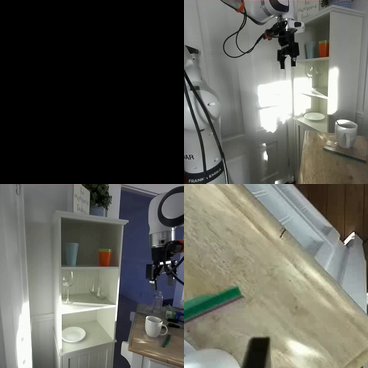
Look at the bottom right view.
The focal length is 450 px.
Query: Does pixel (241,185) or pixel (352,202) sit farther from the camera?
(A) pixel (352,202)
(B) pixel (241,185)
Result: A
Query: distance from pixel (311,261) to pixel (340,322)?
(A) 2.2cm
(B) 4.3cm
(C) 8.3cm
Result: C
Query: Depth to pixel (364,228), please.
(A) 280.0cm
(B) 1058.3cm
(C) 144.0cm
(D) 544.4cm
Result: C
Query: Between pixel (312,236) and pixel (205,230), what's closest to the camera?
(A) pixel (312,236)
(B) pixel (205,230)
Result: B
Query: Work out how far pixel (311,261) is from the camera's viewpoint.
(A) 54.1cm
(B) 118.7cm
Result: A
